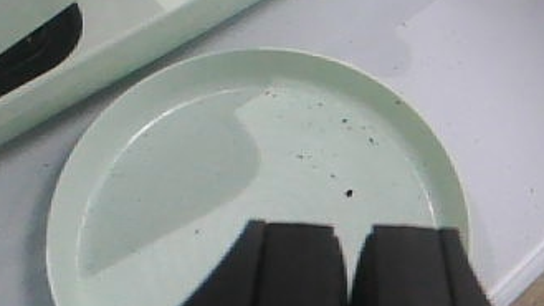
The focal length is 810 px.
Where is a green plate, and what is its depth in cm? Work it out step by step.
Pixel: (229, 139)
Opposite edges: (46, 248), (419, 116)
Size in the image = sqrt((419 - 46)^2 + (248 - 116)^2) = 396 px
True size: about 18.1 cm
Distance from the camera = focal length * true size / size in the image = 810 * 18.1 / 396 = 37.0 cm
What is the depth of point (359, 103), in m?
0.41
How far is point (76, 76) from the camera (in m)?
0.35
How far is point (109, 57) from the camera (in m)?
0.36
